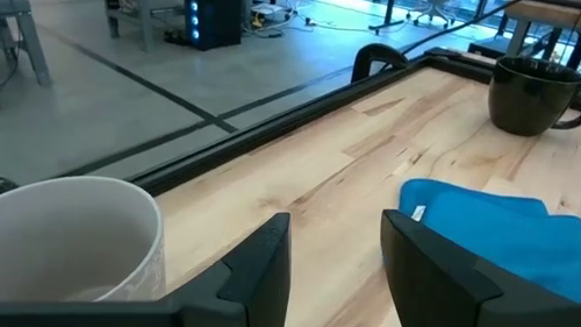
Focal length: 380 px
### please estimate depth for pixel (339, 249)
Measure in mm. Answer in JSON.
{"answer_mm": 321}

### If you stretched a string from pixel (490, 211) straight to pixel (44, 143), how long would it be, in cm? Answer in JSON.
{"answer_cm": 224.9}

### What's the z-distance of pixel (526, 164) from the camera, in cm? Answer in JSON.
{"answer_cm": 46.3}

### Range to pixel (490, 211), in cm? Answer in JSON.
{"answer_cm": 35.5}

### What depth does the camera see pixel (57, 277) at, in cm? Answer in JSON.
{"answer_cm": 24.1}

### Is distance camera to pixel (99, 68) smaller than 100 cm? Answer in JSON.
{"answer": false}

